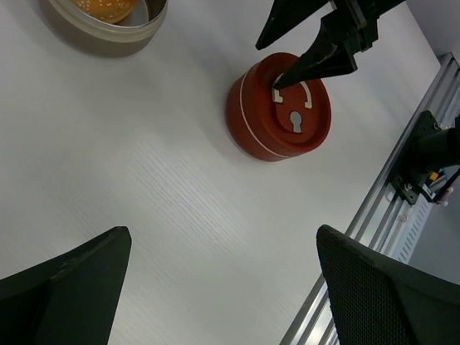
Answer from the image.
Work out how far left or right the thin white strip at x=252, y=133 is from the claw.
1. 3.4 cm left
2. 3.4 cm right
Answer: 2
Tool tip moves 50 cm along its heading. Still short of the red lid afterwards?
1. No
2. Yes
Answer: 1
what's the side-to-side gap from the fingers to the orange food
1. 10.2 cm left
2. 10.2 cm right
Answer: 1
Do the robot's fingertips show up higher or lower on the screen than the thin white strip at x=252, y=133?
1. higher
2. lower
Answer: 2
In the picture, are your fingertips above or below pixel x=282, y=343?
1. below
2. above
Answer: 2
